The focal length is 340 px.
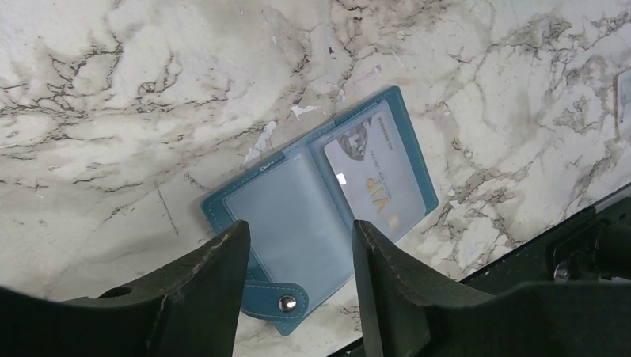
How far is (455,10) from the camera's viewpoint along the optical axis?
0.895 feet

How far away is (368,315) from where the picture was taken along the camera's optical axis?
10.9cm

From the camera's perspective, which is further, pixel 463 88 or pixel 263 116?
pixel 463 88

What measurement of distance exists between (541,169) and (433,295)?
1.163ft

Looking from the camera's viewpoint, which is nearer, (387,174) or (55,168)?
(55,168)

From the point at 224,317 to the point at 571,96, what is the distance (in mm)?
418

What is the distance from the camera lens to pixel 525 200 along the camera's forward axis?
342mm

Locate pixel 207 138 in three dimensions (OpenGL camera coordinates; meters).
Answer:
(-0.061, 0.022, -0.194)

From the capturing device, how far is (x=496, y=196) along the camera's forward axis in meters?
0.320

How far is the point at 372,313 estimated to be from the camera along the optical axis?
0.336 ft

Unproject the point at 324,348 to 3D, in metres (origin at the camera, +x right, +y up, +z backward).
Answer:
(0.006, -0.123, -0.245)

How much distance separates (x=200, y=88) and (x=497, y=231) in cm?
29.3

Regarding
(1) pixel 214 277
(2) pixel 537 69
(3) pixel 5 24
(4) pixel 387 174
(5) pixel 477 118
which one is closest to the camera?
(1) pixel 214 277

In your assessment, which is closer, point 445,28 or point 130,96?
point 130,96

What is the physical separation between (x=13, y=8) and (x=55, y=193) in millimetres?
82

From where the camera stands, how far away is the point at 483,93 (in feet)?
0.974

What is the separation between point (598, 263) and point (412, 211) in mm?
302

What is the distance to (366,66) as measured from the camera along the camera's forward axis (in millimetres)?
238

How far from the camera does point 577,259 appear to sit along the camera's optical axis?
0.386 meters

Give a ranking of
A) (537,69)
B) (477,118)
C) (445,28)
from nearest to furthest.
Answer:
(445,28), (477,118), (537,69)

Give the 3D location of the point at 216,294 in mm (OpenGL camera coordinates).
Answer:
(-28, -33, -97)

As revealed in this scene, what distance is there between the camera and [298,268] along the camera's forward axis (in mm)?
223

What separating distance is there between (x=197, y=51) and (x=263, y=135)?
0.058m
